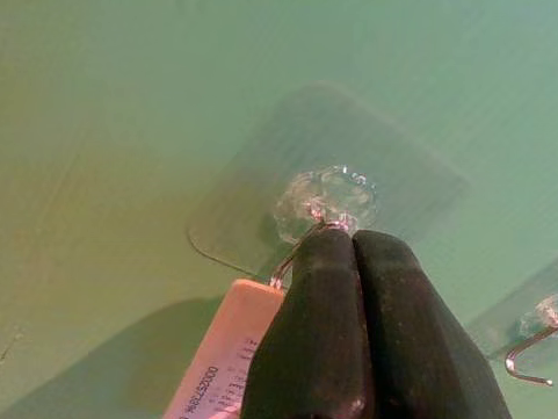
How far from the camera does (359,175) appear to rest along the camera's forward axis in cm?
11.4

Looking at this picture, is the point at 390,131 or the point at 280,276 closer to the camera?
the point at 390,131

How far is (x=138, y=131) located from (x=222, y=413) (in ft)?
0.278

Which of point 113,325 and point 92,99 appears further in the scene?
point 113,325

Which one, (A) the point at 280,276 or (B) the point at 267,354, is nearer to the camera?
(B) the point at 267,354

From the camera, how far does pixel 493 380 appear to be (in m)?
0.064

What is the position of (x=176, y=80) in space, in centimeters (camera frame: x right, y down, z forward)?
(-2.1, -2.6, 9.7)

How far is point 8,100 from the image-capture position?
9.7 centimetres

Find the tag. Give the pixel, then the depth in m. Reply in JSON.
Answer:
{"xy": [214, 389], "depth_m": 0.136}

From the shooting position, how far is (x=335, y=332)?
0.063 meters

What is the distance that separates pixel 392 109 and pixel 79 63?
2.58 inches

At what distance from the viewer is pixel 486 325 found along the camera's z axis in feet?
0.520

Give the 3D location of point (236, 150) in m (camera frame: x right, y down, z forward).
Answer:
(-0.009, -0.013, 0.107)

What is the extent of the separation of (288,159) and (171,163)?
27 millimetres

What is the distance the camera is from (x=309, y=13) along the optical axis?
0.091 meters

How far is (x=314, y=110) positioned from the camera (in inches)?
4.05

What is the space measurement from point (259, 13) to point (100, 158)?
0.155 feet

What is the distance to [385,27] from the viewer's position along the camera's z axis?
0.093 m
